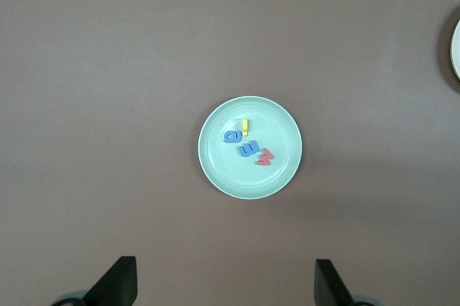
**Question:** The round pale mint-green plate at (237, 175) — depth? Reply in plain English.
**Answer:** 608 millimetres or so.

